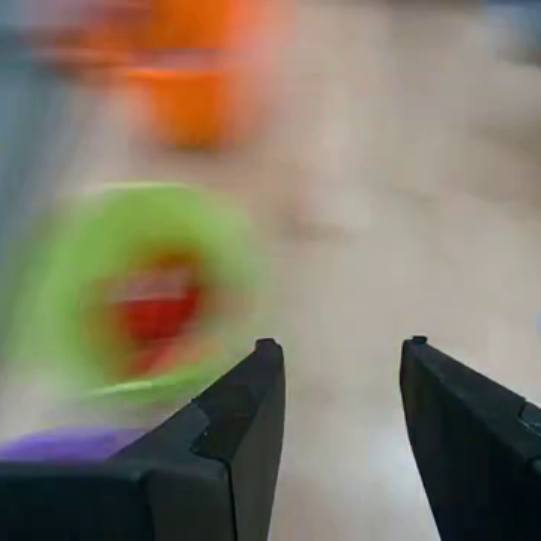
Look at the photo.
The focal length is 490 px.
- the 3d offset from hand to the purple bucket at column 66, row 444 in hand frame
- left: 0.142 m, down: 0.126 m, forward: 0.126 m
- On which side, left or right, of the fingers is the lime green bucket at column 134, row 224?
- left
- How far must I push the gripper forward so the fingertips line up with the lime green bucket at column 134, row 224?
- 0.265 m
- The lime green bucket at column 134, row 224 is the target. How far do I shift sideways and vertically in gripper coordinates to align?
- left: 0.138 m, down: 0.035 m
